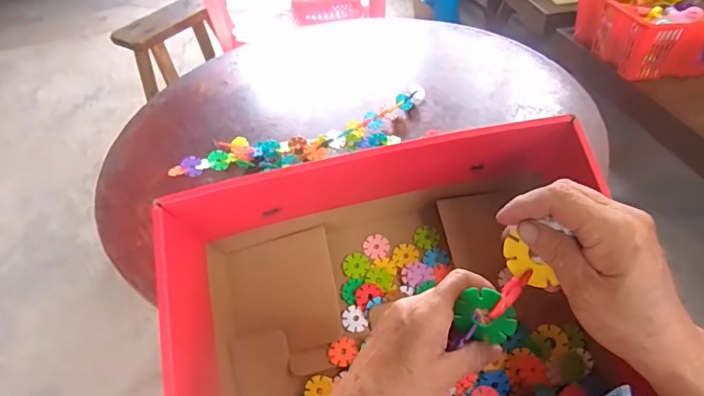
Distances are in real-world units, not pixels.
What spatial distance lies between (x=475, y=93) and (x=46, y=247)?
4.117 feet

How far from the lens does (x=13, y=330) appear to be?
4.113 feet

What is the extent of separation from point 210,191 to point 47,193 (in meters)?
1.374

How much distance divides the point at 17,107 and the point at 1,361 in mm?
1141

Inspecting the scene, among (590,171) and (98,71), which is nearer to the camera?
(590,171)

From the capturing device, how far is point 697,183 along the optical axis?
3.903 ft

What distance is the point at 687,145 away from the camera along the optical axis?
1012 millimetres

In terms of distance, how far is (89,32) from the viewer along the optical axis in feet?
7.579

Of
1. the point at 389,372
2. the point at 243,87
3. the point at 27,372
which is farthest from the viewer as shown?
the point at 27,372

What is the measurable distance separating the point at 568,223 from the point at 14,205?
1.735 meters

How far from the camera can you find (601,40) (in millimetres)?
1181

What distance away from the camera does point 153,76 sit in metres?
1.544

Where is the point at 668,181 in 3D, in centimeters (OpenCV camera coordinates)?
(87.6, -4.6, 123.9)

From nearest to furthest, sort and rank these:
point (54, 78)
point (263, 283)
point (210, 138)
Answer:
point (263, 283) < point (210, 138) < point (54, 78)

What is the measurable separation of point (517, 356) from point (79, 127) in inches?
70.47

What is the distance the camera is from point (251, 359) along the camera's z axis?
21.05 inches

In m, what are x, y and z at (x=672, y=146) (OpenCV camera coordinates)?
(0.748, -0.119, 1.049)

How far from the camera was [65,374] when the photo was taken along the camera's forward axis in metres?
1.136

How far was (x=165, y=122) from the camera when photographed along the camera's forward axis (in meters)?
0.886

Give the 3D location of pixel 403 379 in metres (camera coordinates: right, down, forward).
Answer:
(0.033, 0.112, 0.291)

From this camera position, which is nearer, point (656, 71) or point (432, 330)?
point (432, 330)

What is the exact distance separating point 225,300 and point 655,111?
108.3cm

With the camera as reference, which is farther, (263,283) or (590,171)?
(263,283)
